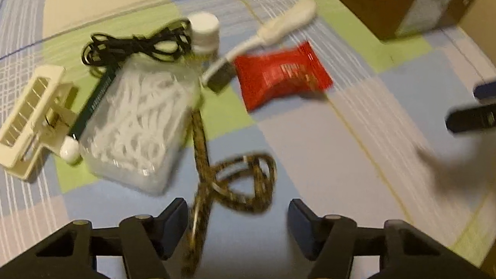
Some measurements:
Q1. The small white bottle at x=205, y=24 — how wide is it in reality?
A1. 20 mm

